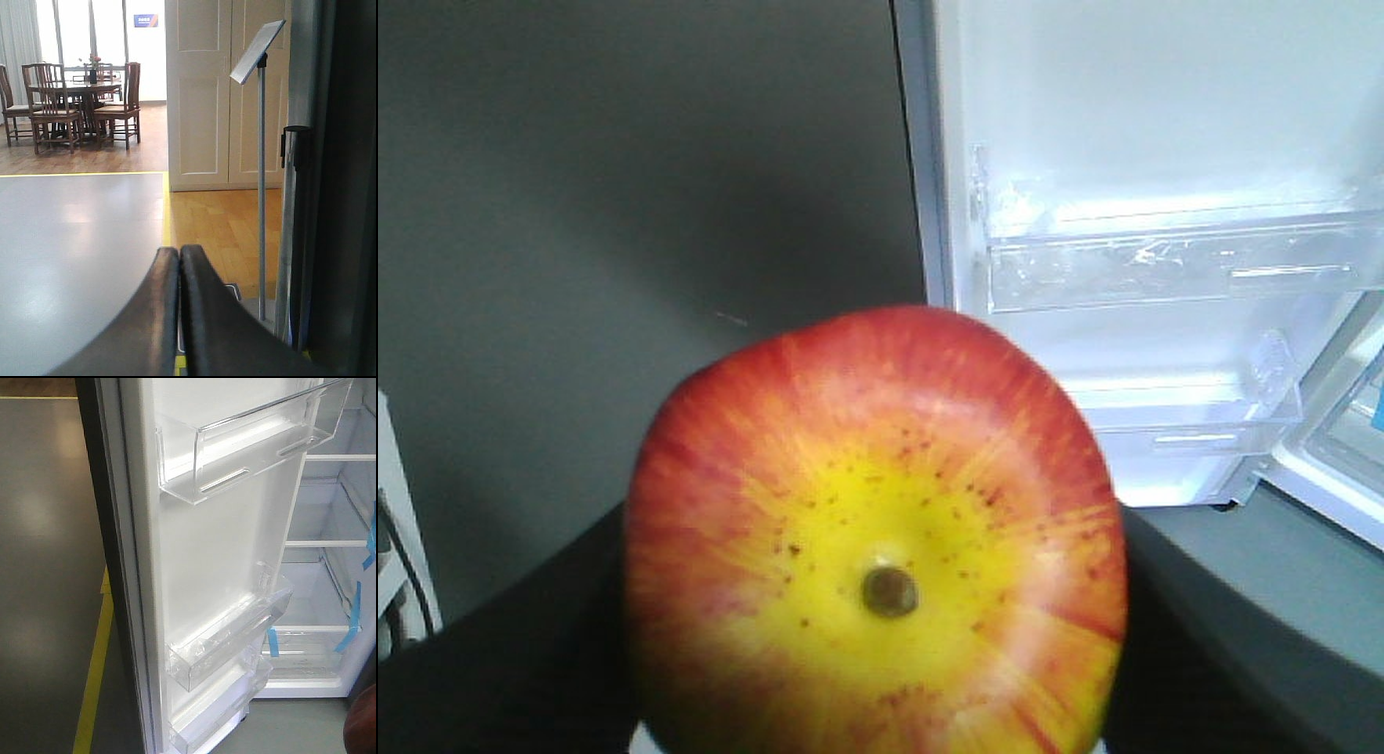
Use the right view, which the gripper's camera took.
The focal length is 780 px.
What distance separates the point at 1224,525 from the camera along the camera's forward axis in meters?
1.127

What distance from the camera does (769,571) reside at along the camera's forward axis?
0.262ft

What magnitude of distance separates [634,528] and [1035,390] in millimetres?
51

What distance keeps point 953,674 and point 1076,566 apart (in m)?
0.017

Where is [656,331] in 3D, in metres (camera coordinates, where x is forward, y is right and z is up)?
(1.188, -0.349, 0.030)

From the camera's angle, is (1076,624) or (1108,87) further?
(1108,87)

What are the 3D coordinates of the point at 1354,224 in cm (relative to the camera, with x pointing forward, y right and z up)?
(51.2, 30.1, 8.3)

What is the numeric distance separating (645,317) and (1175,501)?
80.9 centimetres

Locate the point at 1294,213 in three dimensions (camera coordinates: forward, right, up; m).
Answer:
(0.545, 0.279, 0.096)

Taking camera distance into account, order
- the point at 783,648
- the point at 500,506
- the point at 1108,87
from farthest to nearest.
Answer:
the point at 500,506 → the point at 1108,87 → the point at 783,648

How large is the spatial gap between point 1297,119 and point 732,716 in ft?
1.737

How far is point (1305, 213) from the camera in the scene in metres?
0.543

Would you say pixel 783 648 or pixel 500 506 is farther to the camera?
pixel 500 506

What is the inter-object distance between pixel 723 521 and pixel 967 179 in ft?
1.474

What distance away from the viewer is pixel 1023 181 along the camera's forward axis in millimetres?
532

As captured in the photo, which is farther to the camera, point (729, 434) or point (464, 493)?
point (464, 493)

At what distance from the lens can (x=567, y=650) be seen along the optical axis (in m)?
0.074

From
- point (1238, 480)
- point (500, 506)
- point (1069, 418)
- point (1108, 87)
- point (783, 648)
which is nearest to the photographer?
point (783, 648)

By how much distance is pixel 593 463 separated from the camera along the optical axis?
4.236 feet

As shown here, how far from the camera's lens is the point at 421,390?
1.261 meters

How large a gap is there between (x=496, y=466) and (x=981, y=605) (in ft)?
4.533

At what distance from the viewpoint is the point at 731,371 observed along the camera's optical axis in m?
0.098

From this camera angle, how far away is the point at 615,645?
0.075m
